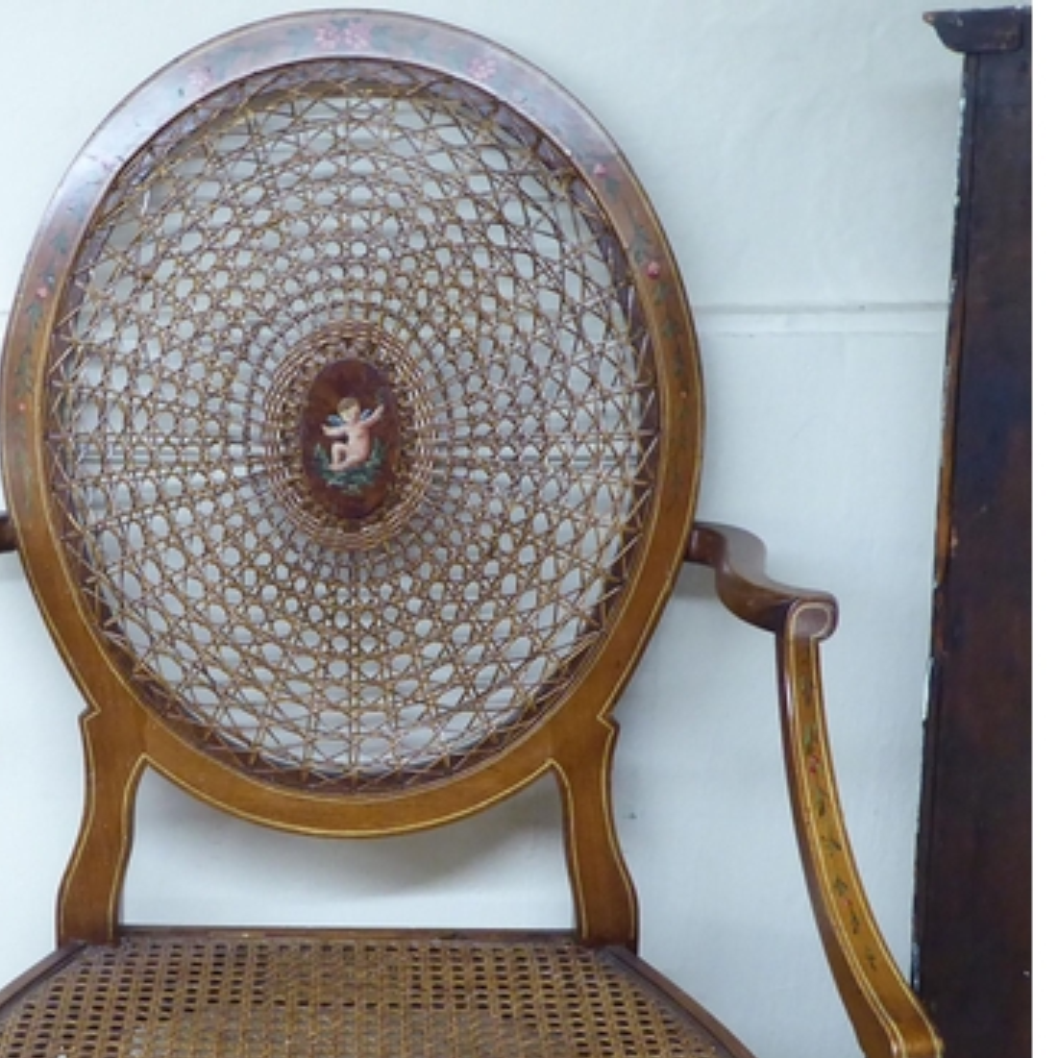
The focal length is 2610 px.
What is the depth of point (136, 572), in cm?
159.2
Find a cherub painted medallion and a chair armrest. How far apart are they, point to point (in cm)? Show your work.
Cherub painted medallion: at (350, 439), depth ≈ 156.7 cm
Chair armrest: at (820, 805), depth ≈ 142.9 cm
Gap in the image plane ≈ 33.5 cm
Depth gap = 156.7 - 142.9 = 13.8 cm
Total distance = √(gap in the image plane² + depth gap²) = √(33.5² + 13.8²) = 36.2 cm
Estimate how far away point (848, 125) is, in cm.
166.7
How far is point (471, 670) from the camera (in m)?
1.612
